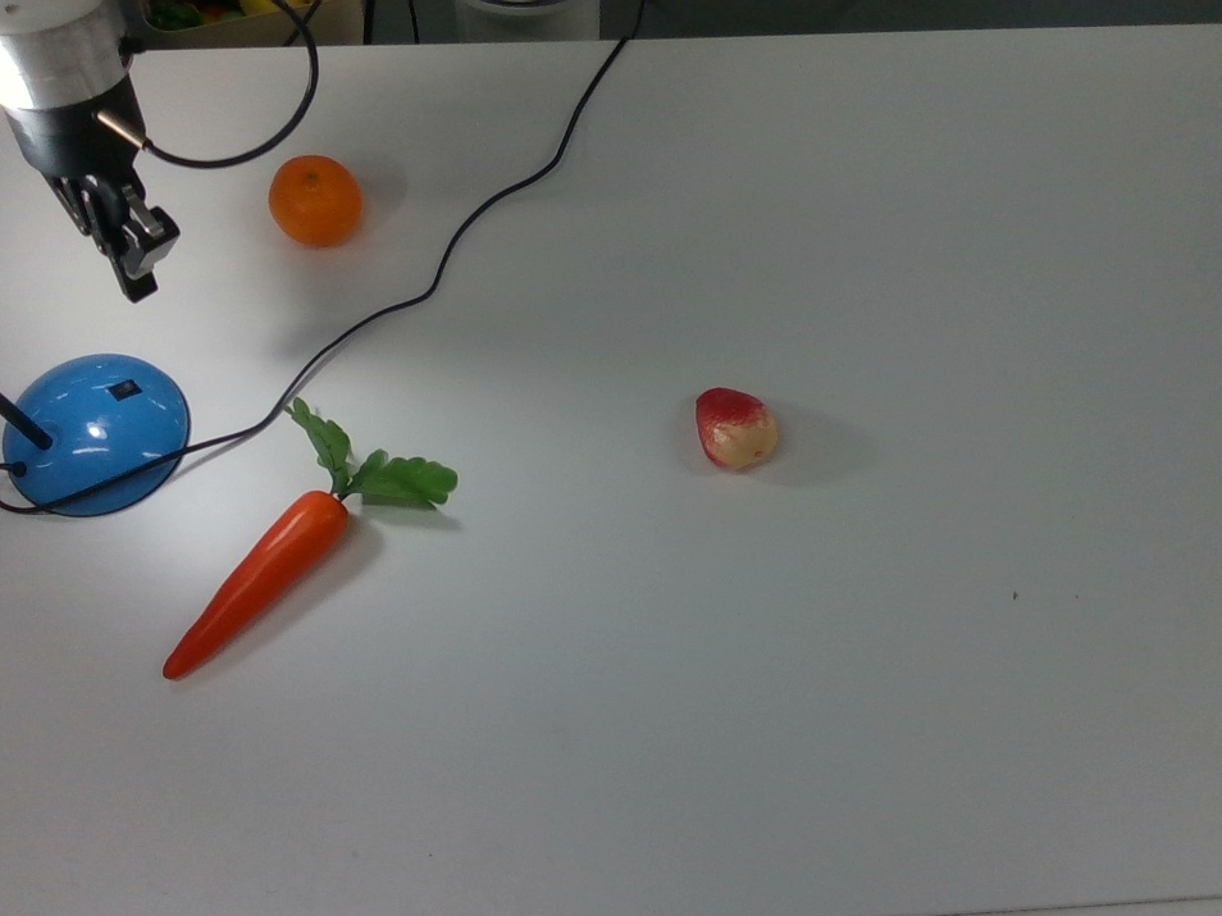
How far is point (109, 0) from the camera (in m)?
0.64
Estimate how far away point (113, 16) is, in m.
0.65
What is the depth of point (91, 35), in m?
0.63
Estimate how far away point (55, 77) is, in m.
0.63
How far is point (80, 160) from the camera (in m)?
0.69
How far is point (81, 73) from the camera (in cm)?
64.0
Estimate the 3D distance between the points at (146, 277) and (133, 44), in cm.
18.2
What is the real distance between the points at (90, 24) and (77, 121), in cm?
6.1
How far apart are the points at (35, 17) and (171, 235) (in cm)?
15.8
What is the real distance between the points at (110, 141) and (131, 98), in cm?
3.0
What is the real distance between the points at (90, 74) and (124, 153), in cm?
6.2
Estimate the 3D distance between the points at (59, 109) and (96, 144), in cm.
2.6
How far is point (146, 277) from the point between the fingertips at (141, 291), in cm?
2.6
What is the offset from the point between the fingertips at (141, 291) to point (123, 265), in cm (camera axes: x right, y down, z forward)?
0.5, -1.1, -4.3
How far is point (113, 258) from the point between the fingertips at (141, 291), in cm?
4.5
